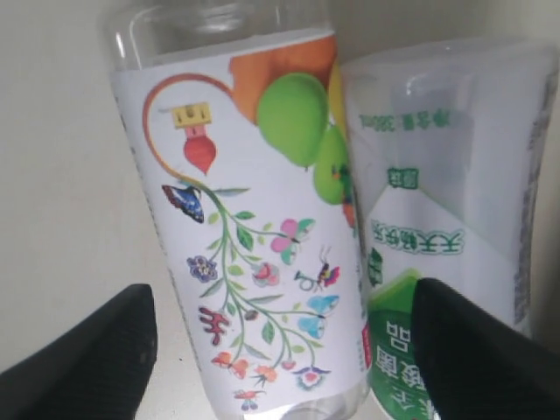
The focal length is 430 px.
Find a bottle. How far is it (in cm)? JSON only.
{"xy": [226, 85], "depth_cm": 10.1}
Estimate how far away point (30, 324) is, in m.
0.19
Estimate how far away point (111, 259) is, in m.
0.18
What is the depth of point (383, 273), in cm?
14.2
